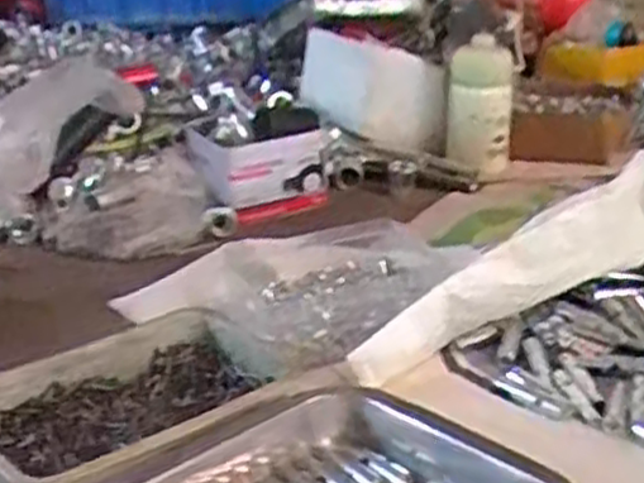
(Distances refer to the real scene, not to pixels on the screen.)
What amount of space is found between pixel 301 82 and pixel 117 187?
0.892 feet

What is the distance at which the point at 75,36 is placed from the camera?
128.4 cm

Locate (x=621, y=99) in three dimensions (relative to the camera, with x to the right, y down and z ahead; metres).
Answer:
(0.365, -0.173, 1.058)

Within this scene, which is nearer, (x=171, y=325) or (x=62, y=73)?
(x=171, y=325)

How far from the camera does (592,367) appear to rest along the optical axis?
0.562m

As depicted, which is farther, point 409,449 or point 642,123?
point 642,123

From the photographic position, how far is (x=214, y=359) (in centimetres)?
56.5

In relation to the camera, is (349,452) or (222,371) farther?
(222,371)

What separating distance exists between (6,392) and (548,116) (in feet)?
2.434

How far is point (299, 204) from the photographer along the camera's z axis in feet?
2.849

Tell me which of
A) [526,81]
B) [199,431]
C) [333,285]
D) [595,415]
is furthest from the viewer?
[526,81]

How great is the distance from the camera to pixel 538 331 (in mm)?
600

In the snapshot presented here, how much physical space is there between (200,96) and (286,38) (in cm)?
16.4

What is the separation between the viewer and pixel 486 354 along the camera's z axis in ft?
1.952

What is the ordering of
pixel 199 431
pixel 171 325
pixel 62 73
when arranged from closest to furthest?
1. pixel 199 431
2. pixel 171 325
3. pixel 62 73

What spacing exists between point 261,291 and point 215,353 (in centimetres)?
10.8

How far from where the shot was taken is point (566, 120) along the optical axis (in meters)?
1.045

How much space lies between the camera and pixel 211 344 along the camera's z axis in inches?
22.32

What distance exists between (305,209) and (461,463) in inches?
17.86

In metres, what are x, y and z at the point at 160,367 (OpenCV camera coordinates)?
(-0.105, 0.082, 0.575)

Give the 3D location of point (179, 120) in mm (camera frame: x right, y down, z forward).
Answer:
(-155, -131, 960)

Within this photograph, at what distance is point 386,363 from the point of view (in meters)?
0.557

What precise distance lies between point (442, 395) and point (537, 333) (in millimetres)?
86
